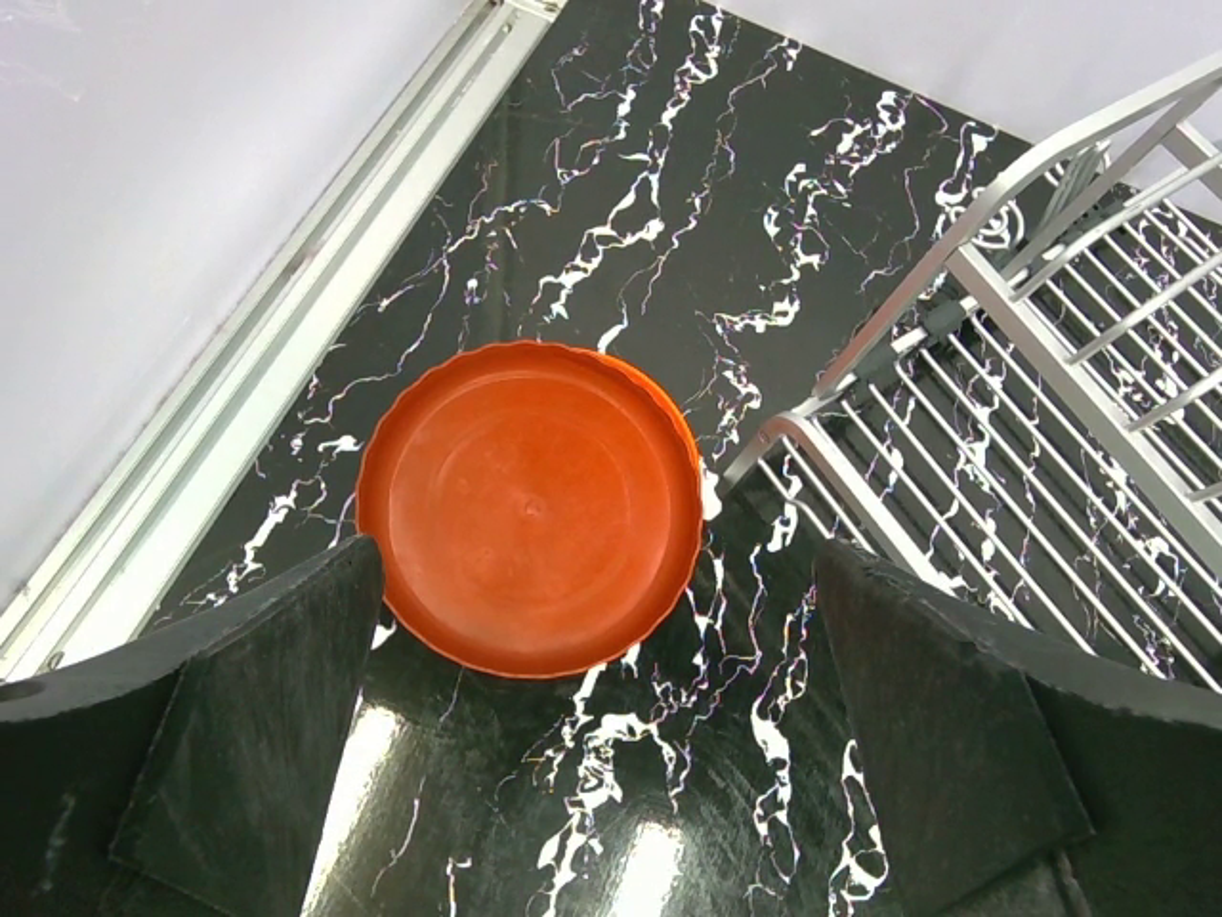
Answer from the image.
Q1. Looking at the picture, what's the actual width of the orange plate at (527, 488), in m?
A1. 0.18 m wide.

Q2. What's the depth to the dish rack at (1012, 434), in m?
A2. It's 0.49 m away.

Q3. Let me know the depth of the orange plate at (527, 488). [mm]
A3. Depth: 402 mm.

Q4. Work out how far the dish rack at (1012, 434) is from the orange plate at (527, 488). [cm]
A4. Straight line: 33 cm.

